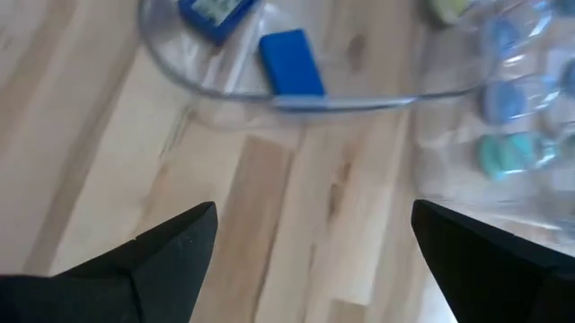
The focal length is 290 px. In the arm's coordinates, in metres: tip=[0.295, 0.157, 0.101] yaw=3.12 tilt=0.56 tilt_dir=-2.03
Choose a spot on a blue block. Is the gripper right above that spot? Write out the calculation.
Blue block: pixel (286, 54)
Where the gripper would land: (269, 208)
Error right in the picture ≈ 0.006 m
Error up in the picture ≈ 0.108 m
Picture right, in the arm's axes = (cos(yaw), sin(yaw)) = (cos(3.12), sin(3.12)) = (-1.000, 0.022)
Picture up, in the arm's axes = (-sin(yaw), cos(yaw)) = (-0.022, -1.000)
Move = error right * picture right + error up * picture up = 0.006 * (-1.000, 0.022) + 0.108 * (-0.022, -1.000) = (-0.008, -0.108) m
Target = tip + move = (0.295, 0.157) + (-0.008, -0.108) = (0.287, 0.049) m
Length of the move = sqrt((-0.008)^2 + (-0.108)^2) = 0.108 m
Lined up (within 0.02 m)? 0.108 >= 0.02, so no
